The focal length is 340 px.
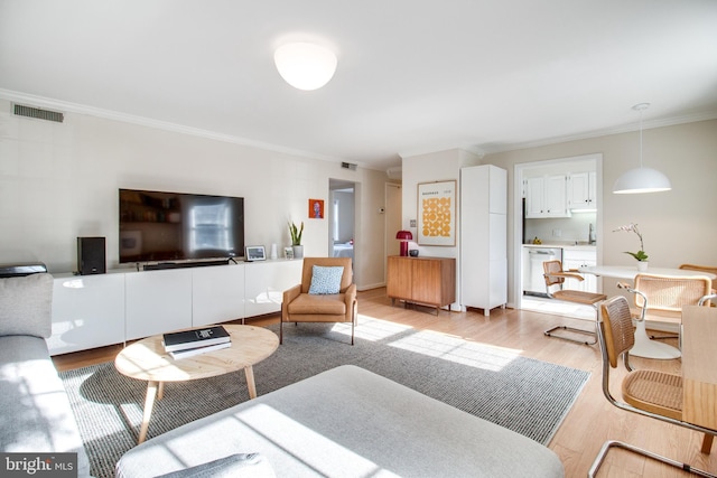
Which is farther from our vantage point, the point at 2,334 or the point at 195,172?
the point at 195,172

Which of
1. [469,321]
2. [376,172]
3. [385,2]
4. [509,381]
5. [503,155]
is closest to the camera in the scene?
[385,2]

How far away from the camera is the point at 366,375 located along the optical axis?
5.27ft

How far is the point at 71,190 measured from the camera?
3.38 m

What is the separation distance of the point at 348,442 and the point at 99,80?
3370mm

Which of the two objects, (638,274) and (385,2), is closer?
(385,2)

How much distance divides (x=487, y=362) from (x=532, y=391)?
1.82 ft

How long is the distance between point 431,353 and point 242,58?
2.93 metres

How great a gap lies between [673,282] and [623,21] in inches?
75.6

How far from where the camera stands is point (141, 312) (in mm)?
3393

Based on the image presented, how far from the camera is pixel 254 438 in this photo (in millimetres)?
1104

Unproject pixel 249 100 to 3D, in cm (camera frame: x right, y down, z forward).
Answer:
(-104, -133, 325)

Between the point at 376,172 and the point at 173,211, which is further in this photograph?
the point at 376,172

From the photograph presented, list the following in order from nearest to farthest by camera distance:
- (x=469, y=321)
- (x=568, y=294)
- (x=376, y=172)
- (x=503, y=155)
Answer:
(x=568, y=294)
(x=469, y=321)
(x=503, y=155)
(x=376, y=172)

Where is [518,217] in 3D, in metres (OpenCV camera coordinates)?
(2.32, -0.31, 4.94)

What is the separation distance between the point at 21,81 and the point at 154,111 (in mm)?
981

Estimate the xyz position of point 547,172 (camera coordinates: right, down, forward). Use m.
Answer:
(3.36, -1.18, 6.05)

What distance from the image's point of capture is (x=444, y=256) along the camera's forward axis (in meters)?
5.03

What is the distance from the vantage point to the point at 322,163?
5.62m

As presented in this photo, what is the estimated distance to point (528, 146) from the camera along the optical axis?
4801 mm

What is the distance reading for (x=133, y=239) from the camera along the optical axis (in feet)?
11.6

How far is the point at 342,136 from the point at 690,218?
4.06 metres

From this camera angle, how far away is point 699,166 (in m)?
3.65
